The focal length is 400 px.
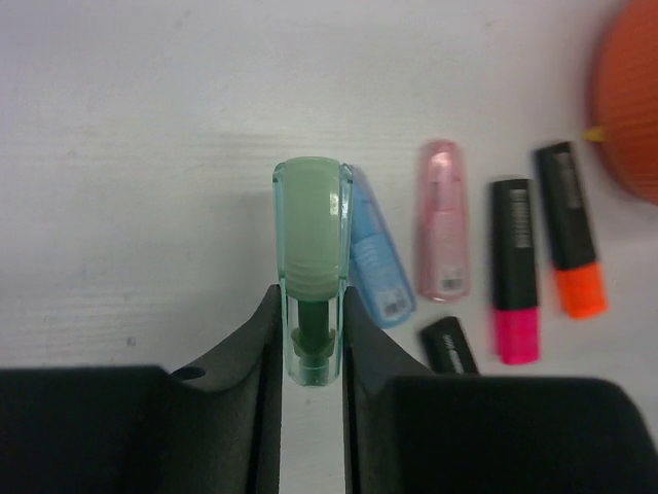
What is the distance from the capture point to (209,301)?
190mm

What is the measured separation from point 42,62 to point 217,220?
94 mm

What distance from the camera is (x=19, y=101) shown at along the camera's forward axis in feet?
0.532

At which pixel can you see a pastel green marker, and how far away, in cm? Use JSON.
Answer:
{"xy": [311, 227], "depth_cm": 13.5}

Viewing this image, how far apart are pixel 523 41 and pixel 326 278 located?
0.191 m

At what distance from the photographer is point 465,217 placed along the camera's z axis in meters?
0.215

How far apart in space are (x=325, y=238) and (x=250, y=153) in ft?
0.253

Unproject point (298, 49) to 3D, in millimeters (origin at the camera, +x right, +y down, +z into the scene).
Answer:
(-18, -96, 192)

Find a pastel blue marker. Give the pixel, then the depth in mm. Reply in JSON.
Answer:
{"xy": [375, 262], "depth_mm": 199}

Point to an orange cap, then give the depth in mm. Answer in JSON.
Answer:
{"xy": [582, 292], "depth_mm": 236}

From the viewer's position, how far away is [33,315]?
6.69 inches

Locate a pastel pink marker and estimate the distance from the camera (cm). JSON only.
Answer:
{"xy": [442, 220], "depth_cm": 20.9}

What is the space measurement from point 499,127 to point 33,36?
0.742ft

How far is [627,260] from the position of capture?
263mm

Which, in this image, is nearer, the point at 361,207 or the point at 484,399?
the point at 484,399

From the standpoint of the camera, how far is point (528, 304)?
8.84 inches

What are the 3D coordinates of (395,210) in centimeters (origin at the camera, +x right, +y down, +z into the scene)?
(3.2, -2.1, 21.3)

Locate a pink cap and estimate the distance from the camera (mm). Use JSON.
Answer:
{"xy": [516, 337], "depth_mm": 225}

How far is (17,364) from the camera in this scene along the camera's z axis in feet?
0.557

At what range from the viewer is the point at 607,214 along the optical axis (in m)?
0.255

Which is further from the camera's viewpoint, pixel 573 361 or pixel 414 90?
pixel 573 361
